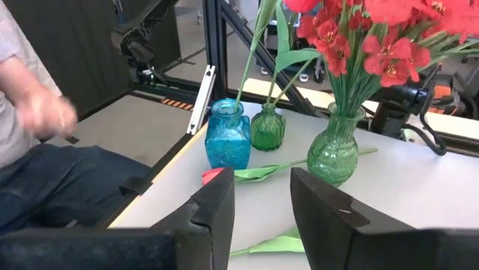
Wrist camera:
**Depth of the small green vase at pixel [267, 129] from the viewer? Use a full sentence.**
The distance from the camera to the small green vase at pixel [267, 129] is 439 mm.

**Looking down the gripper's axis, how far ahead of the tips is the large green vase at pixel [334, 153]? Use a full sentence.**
Measured along the approach axis, the fingertips are short of the large green vase at pixel [334, 153] by 224 mm.

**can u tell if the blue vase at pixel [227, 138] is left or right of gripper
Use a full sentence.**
The blue vase at pixel [227, 138] is positioned to the gripper's left.

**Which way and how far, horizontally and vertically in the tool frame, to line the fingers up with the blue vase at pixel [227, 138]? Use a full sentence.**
Aligning the claw with the blue vase at pixel [227, 138] in the end effector's frame takes 29 mm to the left and 68 mm down.

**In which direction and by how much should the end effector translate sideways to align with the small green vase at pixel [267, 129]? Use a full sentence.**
The lateral move that lines the hand up with the small green vase at pixel [267, 129] is 37 mm to the right.

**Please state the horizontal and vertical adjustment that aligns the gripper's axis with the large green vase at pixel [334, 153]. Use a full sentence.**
The alignment correction needed for the large green vase at pixel [334, 153] in the end effector's frame is 126 mm to the right and 91 mm down.

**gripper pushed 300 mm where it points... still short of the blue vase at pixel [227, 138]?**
No.

